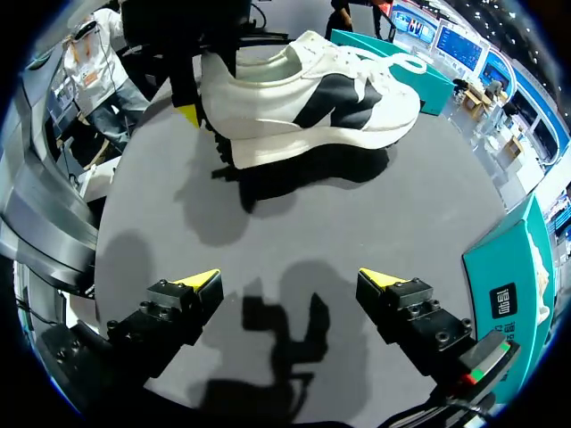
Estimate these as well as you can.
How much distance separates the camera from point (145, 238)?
21.0 cm
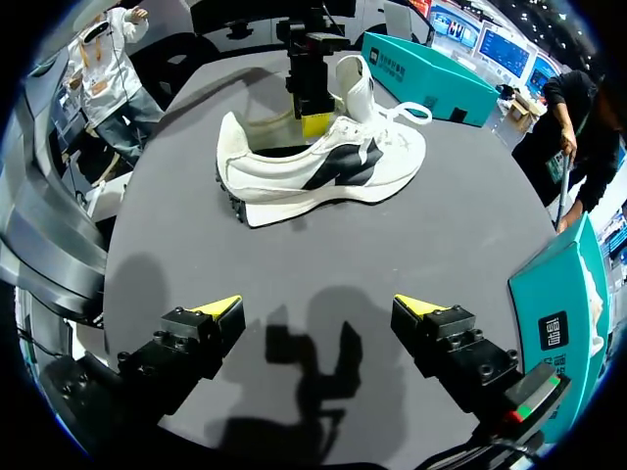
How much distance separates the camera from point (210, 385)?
14.7 cm
